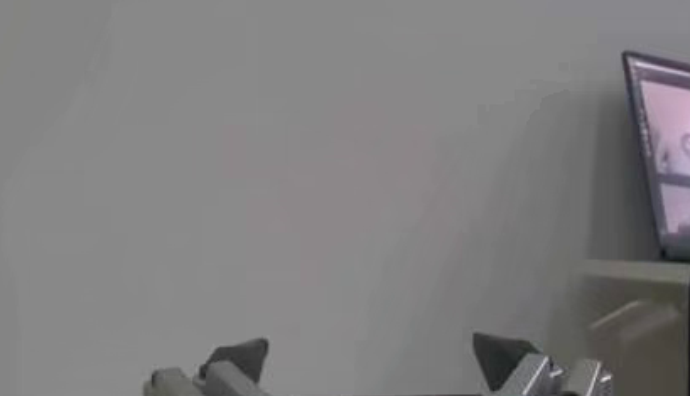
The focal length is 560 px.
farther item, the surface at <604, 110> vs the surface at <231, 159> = surface at <604, 110>
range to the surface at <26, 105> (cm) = 58
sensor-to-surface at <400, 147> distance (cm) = 66
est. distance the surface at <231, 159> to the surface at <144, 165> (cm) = 9
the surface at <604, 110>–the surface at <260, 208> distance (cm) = 47
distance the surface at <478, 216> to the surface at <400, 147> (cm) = 13
